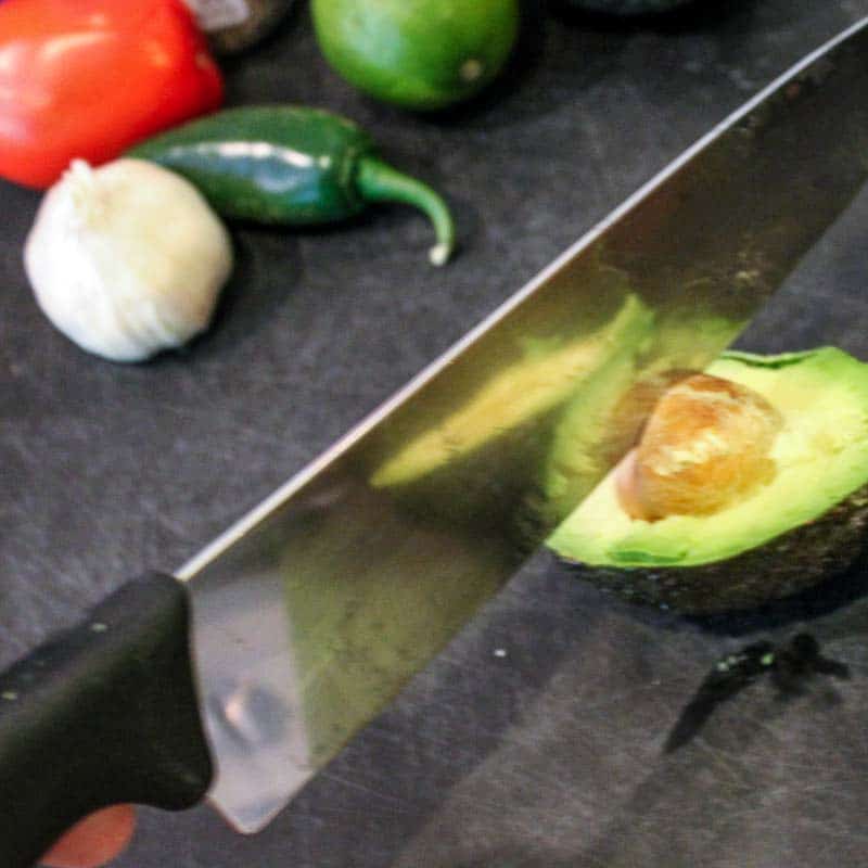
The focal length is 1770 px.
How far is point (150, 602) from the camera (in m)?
0.354
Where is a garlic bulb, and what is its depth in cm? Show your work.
Location: (128, 258)
Opposite edges: (41, 206), (211, 310)
Size in the image = sqrt((211 - 41)^2 + (310 - 206)^2) = 199 px
Actual size: about 5.5 cm
Distance from the camera = focal length * actual size / size in the image = 1770 * 5.5 / 199 = 48.9 cm
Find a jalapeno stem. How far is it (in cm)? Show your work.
Location: (410, 194)
Opposite edges: (358, 161), (455, 241)
Size in the image = sqrt((455 - 358)^2 + (241 - 161)^2) = 126 px
Actual size: about 3.6 cm
Distance from the camera = focal length * actual size / size in the image = 1770 * 3.6 / 126 = 50.6 cm
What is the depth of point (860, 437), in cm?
41.7
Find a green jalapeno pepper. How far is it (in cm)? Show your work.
Location: (291, 168)
Opposite edges: (135, 148), (444, 202)
Size in the image = sqrt((444 - 135)^2 + (202 - 148)^2) = 314 px
Actual size: about 9.1 cm
Distance from the camera = focal length * actual size / size in the image = 1770 * 9.1 / 314 = 51.3 cm
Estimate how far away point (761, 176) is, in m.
0.434
